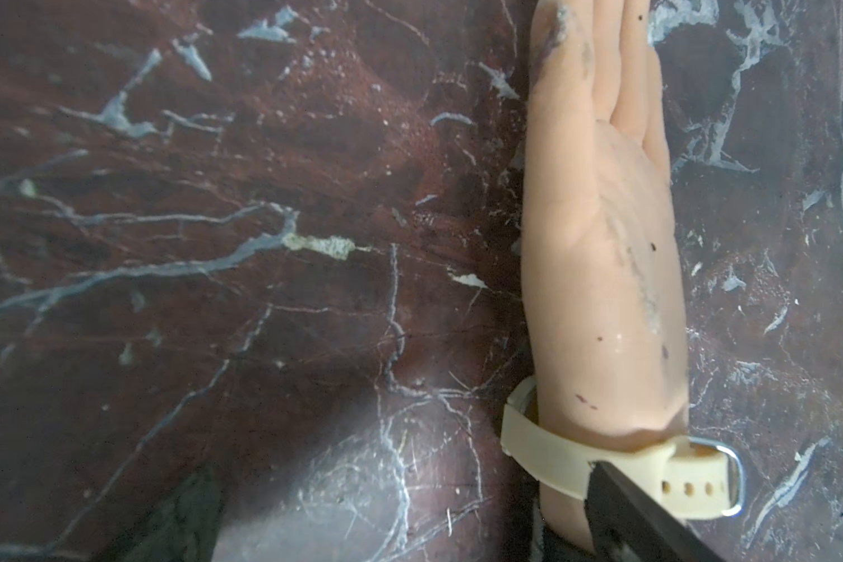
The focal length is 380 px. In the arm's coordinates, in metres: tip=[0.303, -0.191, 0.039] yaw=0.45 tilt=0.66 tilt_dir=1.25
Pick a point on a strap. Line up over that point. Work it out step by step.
Strap: at (681, 470)
Where the gripper would land: (363, 439)
Offset right in the picture ≈ 0.071 m
Offset up in the picture ≈ -0.002 m
Picture right, in the arm's axes = (cos(yaw), sin(yaw)) = (cos(0.45), sin(0.45)) = (0.900, 0.435)
Picture up, in the arm's axes = (-sin(yaw), cos(yaw)) = (-0.435, 0.900)
Move = offset right × picture right + offset up × picture up = 0.071 × (0.900, 0.435) + (-0.002) × (-0.435, 0.900) = (0.065, 0.029) m
Target = tip + move = (0.303, -0.191) + (0.065, 0.029) = (0.368, -0.162) m
Length of the move = √(0.065² + 0.029²) = 0.071 m
Already lined up (within 0.02 m)? 0.071 ≥ 0.02, so no
